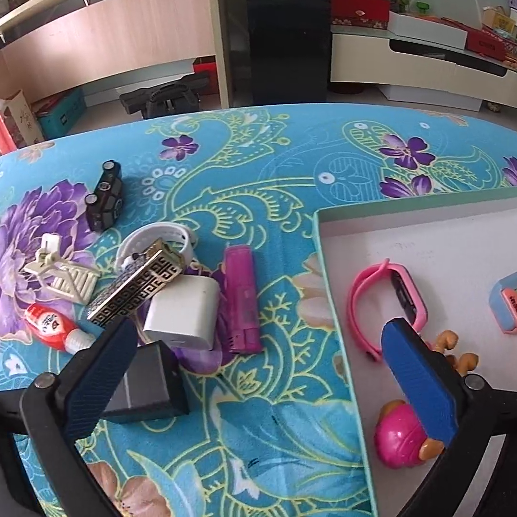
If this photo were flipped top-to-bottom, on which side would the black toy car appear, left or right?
left

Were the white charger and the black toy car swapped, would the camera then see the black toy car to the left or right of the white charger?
right

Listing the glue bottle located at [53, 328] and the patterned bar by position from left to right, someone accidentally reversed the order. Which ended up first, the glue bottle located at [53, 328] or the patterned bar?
the patterned bar

